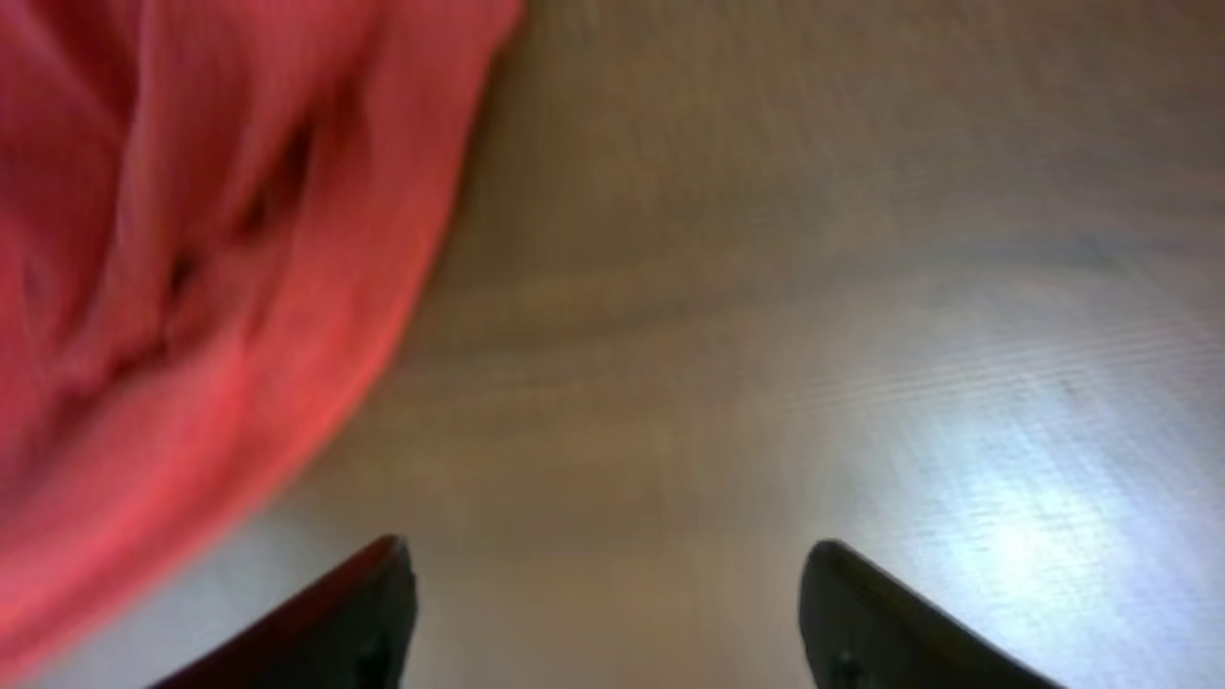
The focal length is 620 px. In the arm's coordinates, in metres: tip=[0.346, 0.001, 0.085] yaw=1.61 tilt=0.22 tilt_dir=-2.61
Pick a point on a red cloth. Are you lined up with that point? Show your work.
Red cloth: pixel (236, 131)
Where the gripper would land: (642, 385)
Offset right in the image ≈ -0.115 m
Offset up in the image ≈ 0.074 m
Image right, in the arm's axes = (cos(yaw), sin(yaw)) = (cos(1.61), sin(1.61)) = (-0.039, 0.999)
Image up, in the arm's axes = (-sin(yaw), cos(yaw)) = (-0.999, -0.039)
Move = offset right · image right + offset up · image up = -0.115 · (-0.039, 0.999) + 0.074 · (-0.999, -0.039) = (-0.069, -0.118) m
New position = tip + move = (0.346, 0.001) + (-0.069, -0.118) = (0.277, -0.117) m
Length of the move = √((-0.069)² + (-0.118)²) = 0.137 m
Lined up (within 0.02 m)? 0.137 ≥ 0.02, so no
